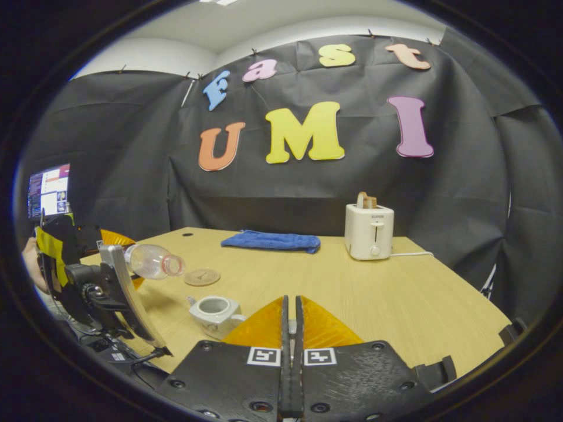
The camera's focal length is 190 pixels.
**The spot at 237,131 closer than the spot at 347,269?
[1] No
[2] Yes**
[1]

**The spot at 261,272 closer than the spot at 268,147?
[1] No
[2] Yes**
[2]

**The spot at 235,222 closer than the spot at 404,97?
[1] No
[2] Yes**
[1]

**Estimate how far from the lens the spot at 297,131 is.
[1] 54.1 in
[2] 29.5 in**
[2]

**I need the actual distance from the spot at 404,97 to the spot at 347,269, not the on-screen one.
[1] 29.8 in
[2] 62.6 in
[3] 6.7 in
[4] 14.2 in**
[1]

